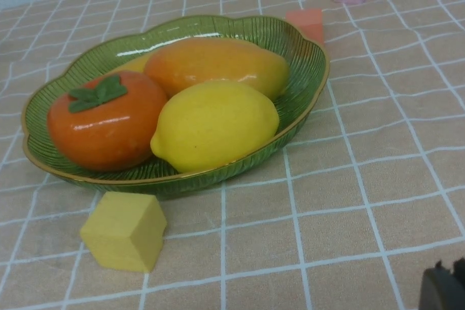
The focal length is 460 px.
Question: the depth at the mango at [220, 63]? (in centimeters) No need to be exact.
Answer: About 34 cm.

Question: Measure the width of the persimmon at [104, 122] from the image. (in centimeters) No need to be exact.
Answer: Best guess: 8 cm.

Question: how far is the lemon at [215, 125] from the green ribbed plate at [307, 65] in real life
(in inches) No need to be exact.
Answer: About 5 in apart.

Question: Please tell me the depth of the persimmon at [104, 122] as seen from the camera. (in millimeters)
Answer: That's 309 mm.

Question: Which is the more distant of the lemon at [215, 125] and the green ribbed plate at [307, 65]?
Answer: The green ribbed plate is farther.

